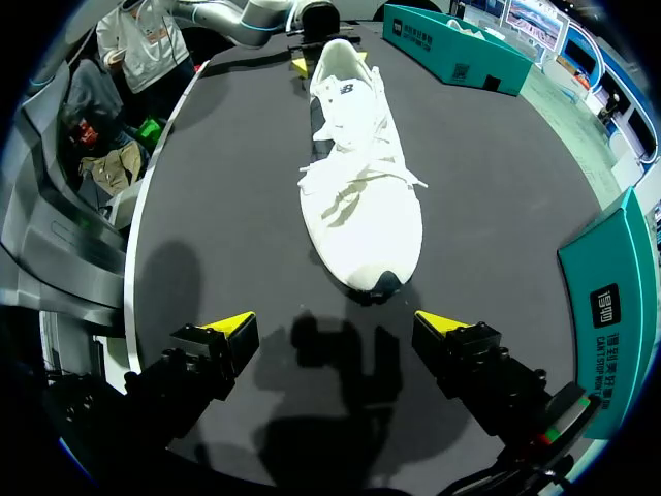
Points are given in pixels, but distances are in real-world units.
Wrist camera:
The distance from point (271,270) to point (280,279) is 1.4 centimeters.
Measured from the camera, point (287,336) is 18.9 centimeters away.
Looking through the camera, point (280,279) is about 21.0 centimeters away.
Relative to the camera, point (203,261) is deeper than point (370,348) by 4.2 centimeters.
